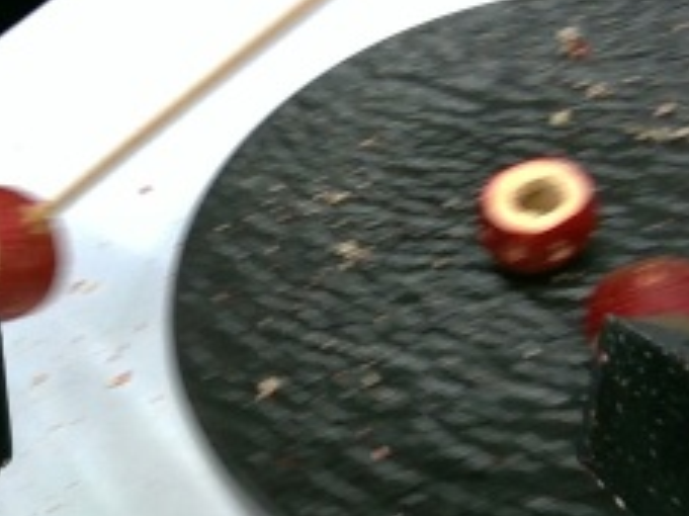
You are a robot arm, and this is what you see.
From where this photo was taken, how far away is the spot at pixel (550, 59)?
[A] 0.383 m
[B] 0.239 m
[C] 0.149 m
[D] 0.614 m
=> B
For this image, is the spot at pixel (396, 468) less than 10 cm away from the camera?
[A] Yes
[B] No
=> B
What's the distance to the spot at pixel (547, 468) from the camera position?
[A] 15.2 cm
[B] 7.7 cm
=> A
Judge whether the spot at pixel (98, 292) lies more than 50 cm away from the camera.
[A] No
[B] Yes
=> A
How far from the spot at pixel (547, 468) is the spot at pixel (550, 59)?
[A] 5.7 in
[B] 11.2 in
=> A
